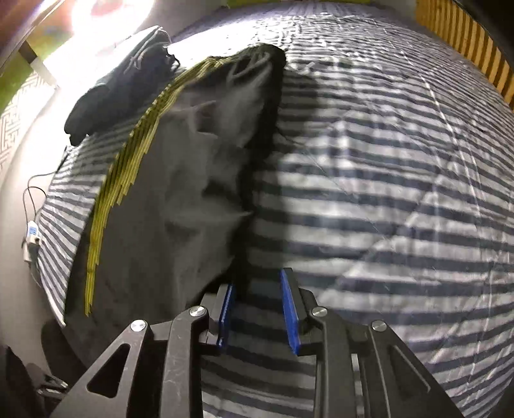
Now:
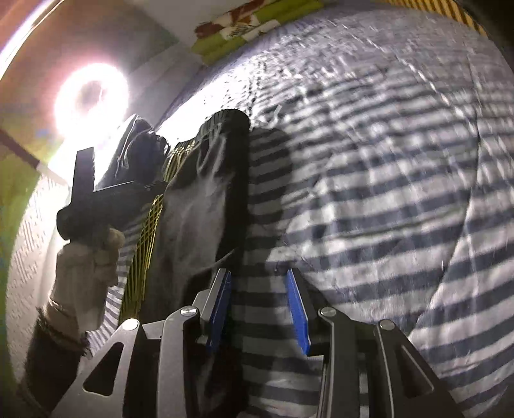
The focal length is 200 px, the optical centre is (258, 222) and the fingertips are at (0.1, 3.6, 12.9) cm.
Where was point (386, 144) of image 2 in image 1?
[391, 119]
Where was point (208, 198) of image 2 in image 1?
[240, 103]
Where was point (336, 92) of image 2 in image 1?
[362, 73]
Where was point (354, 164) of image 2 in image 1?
[365, 121]
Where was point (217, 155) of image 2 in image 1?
[259, 75]
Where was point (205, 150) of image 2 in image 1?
[242, 66]
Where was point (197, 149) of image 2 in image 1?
[232, 63]
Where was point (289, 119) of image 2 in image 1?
[319, 74]
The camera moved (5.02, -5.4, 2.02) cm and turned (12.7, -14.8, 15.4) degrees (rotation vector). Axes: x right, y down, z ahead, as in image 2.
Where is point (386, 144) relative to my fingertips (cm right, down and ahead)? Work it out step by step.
Match in image 1: (391, 119)
Lens distortion: too large to triangulate
Estimated depth ≈ 11.8 cm
Right of the camera ≈ 9.6 cm
Down from the camera ≈ -5.8 cm
From the fingertips = (right, down, depth) − fingertips = (9.6, -5.8, 11.8) − (0.1, 3.6, 12.9) = (9.5, -9.4, -1.1) cm
Between the fingers? no
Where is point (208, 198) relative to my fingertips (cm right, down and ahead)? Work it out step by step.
Match in image 1: (240, 103)
Lens distortion: too large to triangulate
Estimated depth ≈ 18.8 cm
Right of the camera = (x − centre x) × depth / focal length = (208 − 258) × 18.8 / 200 = -4.7 cm
Down from the camera = (y − centre y) × depth / focal length = (198 − 222) × 18.8 / 200 = -2.3 cm
From the fingertips = (right, down, depth) − fingertips = (-4.7, -2.3, 18.8) − (0.1, 3.6, 12.9) = (-4.8, -5.9, 5.9) cm
Between the fingers? no
